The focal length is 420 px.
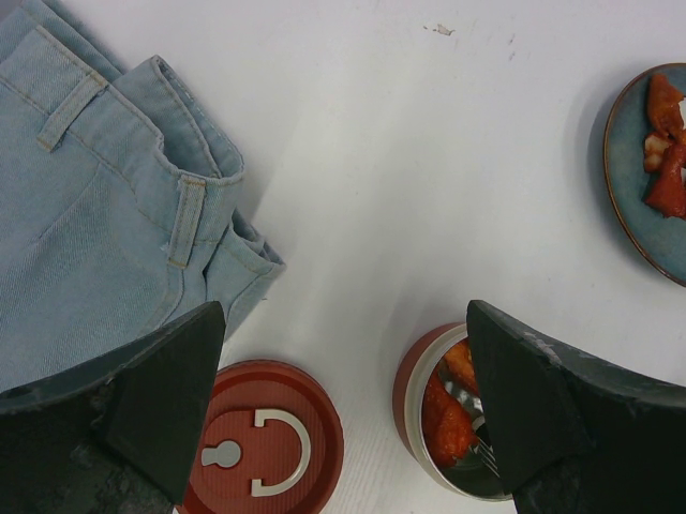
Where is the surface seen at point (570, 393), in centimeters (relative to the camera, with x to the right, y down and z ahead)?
(4.2, 2.6, 7.9)

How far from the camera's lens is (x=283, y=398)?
0.920 ft

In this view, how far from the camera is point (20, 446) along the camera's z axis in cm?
5.7

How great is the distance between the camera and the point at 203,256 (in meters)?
0.24

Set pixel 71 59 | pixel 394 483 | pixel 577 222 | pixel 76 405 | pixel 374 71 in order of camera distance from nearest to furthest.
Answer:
pixel 76 405 < pixel 71 59 < pixel 394 483 < pixel 374 71 < pixel 577 222

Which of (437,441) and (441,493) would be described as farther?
(441,493)

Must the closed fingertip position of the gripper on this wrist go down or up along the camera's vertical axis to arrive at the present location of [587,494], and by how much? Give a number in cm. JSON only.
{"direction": "down", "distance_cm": 2.4}

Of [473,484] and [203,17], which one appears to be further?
[203,17]

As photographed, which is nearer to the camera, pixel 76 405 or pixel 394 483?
pixel 76 405

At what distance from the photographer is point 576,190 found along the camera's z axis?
14.44 inches

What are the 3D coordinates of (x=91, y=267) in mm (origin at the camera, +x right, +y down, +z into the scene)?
(-166, 7, 267)

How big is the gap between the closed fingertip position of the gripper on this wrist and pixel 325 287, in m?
0.16

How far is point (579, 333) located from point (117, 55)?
420mm

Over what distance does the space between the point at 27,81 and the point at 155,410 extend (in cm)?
26.9

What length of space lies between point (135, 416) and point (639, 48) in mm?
514

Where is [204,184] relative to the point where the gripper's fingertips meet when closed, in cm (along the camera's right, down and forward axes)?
(-7.3, -5.6, 6.8)

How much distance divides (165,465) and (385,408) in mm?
226

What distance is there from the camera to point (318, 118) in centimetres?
32.4

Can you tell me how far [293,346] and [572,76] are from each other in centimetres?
34.8

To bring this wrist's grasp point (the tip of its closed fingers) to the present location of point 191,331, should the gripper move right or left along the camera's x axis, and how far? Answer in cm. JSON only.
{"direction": "left", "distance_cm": 4.2}

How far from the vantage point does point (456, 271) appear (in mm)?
332

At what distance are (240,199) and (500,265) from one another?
21.1 centimetres

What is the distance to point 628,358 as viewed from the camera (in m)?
0.36

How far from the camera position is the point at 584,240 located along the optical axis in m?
0.36

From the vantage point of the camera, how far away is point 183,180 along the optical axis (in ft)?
0.70

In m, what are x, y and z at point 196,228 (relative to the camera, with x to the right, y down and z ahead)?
(-0.084, -0.015, 0.230)

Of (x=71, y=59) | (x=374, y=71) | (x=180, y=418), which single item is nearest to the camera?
(x=180, y=418)
